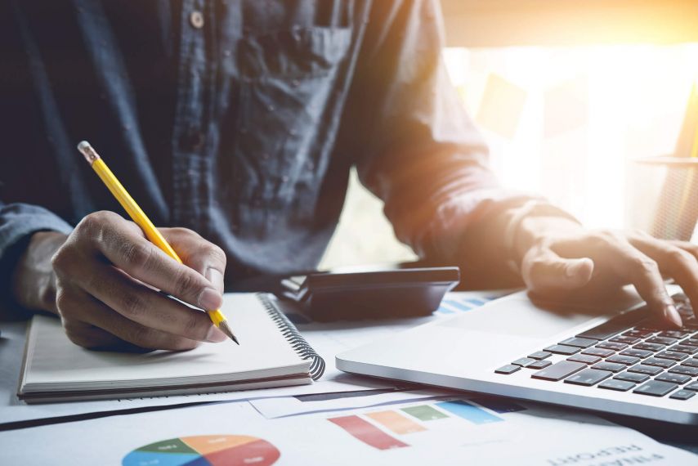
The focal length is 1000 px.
The yellow pencil @ 141,221 has a depth from the camera of 0.64m.
Relative to the camera, the spiral notebook @ 172,369 sits at a depth of 0.59m.
